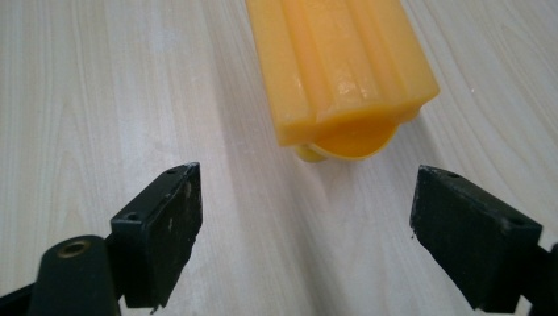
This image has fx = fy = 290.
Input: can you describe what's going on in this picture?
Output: a wrist camera looks down at a pale wood-grain surface, with two dark, scuffed gripper fingers spread apart near the bottom corners. a yellow-orange object with long grooves and a rounded opening at its near end is at the top, partly cut off by the edge of the photo. the space between the fingers is empty.
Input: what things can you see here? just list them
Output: yellow-orange ridged object, two black gripper fingers, pale wood-grain surface
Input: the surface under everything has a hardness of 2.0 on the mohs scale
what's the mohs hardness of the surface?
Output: 2.0
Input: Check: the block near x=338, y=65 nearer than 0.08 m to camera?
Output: No.
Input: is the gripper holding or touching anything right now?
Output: no, nothing
